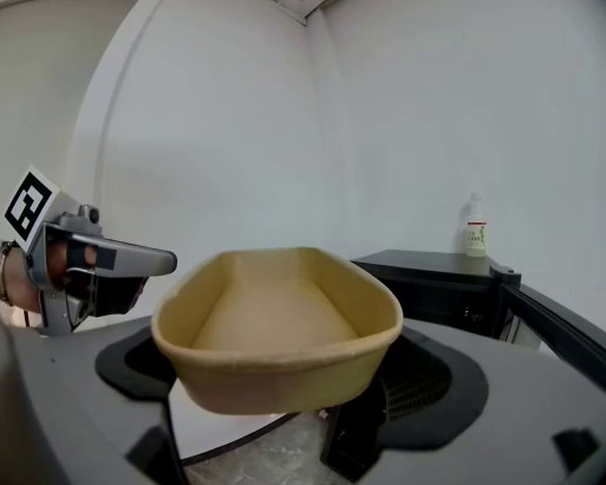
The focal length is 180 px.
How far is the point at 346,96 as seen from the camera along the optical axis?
78.5 cm

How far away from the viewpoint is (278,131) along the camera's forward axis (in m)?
0.70

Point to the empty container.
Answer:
(277,328)

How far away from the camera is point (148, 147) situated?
14.78 inches

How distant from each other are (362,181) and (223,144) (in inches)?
24.45

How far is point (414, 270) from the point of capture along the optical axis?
1.218ft

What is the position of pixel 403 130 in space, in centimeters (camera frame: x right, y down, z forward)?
(43.6, -46.4, 63.7)

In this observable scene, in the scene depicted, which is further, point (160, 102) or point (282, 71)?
point (282, 71)

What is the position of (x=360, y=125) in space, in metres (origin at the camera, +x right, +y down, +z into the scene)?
(0.294, -0.563, 0.766)

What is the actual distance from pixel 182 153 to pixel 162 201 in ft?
0.56

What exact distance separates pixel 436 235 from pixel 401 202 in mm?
192

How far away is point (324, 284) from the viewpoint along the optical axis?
16.5cm

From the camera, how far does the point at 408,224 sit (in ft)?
2.25

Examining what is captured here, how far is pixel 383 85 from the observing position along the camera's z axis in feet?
2.11

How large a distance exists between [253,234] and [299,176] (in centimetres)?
35.8

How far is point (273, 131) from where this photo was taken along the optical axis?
0.69 m

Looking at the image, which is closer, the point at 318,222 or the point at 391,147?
the point at 391,147

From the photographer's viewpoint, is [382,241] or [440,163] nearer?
[440,163]
